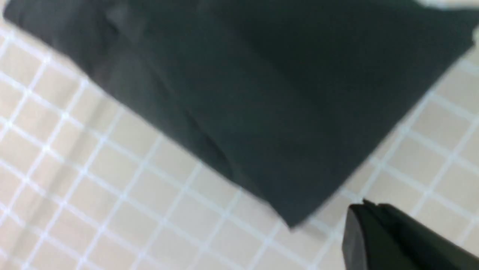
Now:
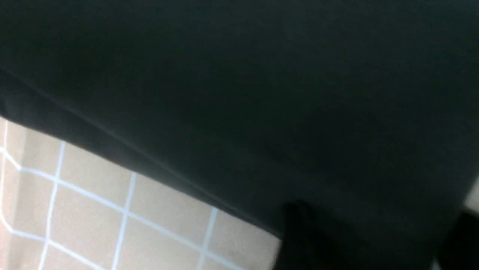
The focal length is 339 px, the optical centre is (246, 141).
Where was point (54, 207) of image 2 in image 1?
[91, 156]
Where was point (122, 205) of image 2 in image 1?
[140, 161]
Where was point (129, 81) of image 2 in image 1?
[166, 103]
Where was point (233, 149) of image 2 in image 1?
[211, 144]
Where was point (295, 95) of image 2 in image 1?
[241, 129]
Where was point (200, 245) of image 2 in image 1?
[180, 186]
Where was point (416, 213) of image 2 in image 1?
[274, 180]
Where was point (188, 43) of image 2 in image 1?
[201, 96]
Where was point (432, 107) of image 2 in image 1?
[286, 144]
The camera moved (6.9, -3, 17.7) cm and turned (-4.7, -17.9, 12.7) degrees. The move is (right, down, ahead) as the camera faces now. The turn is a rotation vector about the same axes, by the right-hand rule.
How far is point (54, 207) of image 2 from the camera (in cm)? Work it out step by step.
Same point in image 1: (91, 156)
Lens distortion: small
With the camera's turn undone = (91, 156) rotated by (4.7, 17.9, -12.7) degrees = (209, 148)
Parallax in x = 209 − 54 = 155 px
Pixels from centre = 209 − 246 = -37 px
Depth = (focal length × move right − pixels from centre × move ahead) ÷ parallax = (339 × 6.9 − (-37) × 17.7) ÷ 155 = (2339.1 − (-654.9)) ÷ 155 = 2994 ÷ 155 = 19.3 cm
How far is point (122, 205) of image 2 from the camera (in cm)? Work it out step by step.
Same point in image 1: (140, 161)
Lens distortion: small
With the camera's turn undone = (140, 161) rotated by (4.7, 17.9, -12.7) degrees = (252, 143)
Parallax in x = 252 − 122 = 130 px
Pixels from centre = 252 − 246 = 6 px
Depth = (focal length × move right − pixels from centre × move ahead) ÷ parallax = (339 × 6.9 − 6 × 17.7) ÷ 130 = (2339.1 − 106.2) ÷ 130 = 2232.9 ÷ 130 = 17.2 cm
